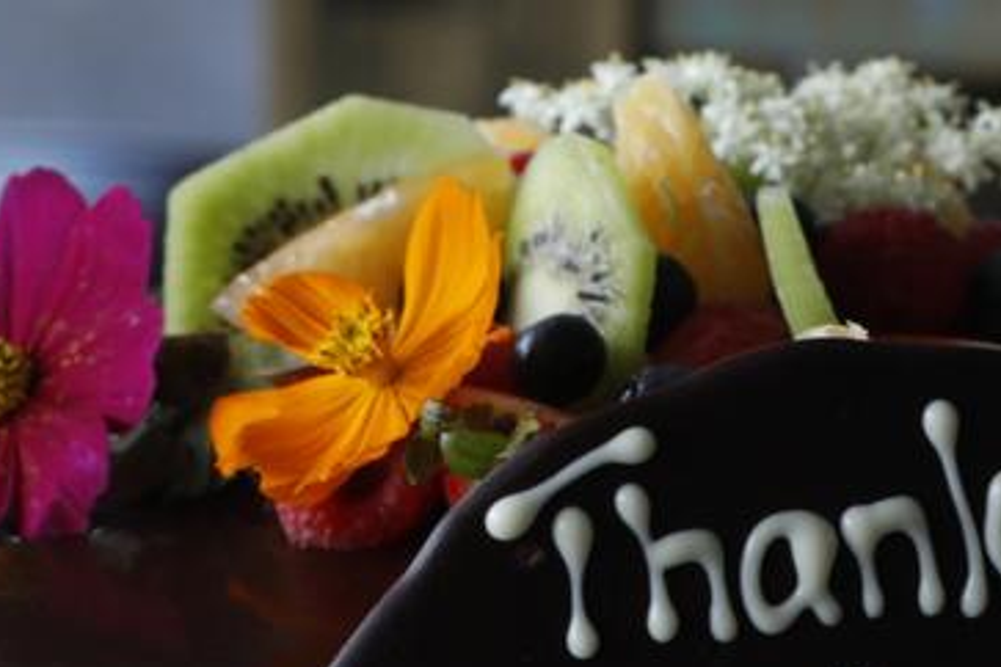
Tell me the distance between the camera and the small white flower cluster. (in cm)
63 cm
Depth to the strawberry at (903, 268), please. (in cm)
62 cm
The kiwi slice at (293, 188) — depth? (in cm)
64 cm
